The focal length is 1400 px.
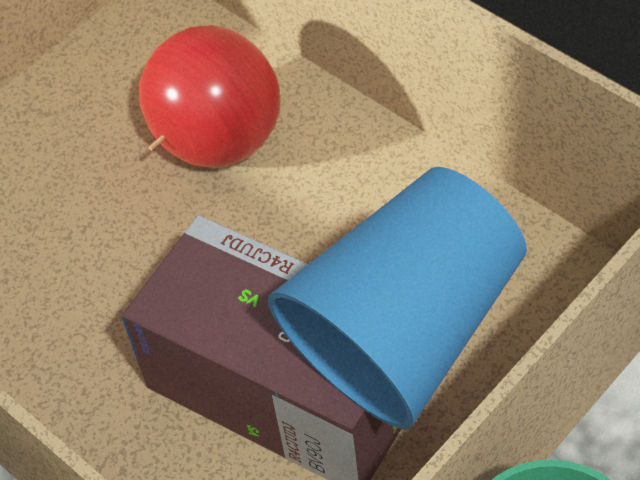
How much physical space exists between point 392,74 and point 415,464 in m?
0.224

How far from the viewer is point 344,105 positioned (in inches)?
32.08

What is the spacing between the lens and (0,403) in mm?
584

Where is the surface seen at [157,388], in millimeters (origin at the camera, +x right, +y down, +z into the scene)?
(-82, 75, 709)

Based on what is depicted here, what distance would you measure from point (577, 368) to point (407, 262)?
114 millimetres

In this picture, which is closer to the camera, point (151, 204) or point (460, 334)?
point (460, 334)

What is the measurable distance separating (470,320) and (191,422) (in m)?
0.185

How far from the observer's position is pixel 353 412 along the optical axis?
62.0 cm

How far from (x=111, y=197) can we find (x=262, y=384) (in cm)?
20.2

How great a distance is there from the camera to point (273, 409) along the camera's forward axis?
64.7cm

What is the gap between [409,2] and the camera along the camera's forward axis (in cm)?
72.2

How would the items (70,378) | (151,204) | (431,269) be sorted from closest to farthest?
(431,269)
(70,378)
(151,204)

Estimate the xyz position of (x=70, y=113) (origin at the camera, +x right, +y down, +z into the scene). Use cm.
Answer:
(-14.7, -7.4, 82.7)

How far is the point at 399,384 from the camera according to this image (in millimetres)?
557

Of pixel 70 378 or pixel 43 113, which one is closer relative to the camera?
pixel 70 378

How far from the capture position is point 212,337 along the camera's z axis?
2.125 ft

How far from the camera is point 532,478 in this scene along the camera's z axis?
0.571 metres
